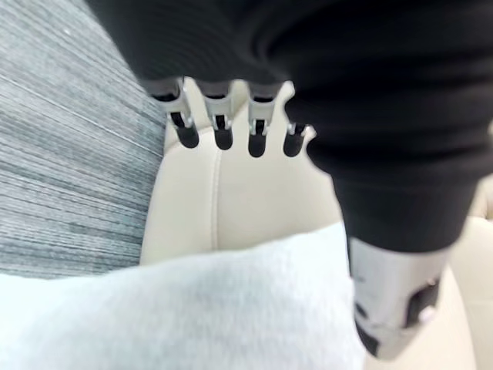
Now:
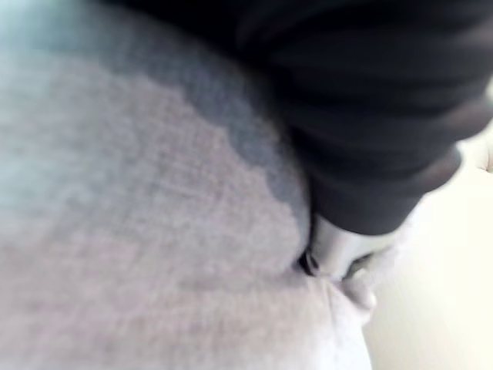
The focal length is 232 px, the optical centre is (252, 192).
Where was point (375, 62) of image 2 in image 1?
on the gripper
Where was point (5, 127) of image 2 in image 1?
out of view
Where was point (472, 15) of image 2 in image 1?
on the gripper
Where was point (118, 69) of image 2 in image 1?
out of view
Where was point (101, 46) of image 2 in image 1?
out of view
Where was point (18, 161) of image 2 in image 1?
out of view
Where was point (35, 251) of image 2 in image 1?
out of view
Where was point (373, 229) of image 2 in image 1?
on the gripper
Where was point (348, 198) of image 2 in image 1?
on the gripper
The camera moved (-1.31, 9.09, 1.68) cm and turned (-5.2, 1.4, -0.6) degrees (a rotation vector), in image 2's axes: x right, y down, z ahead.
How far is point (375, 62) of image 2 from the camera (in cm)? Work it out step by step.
In image 1: it moves with the camera, so can't triangulate
Depth by eye: about 3.5 cm
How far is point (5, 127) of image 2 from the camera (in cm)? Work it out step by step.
In image 1: out of view, so can't triangulate
Depth by eye: about 3.8 cm
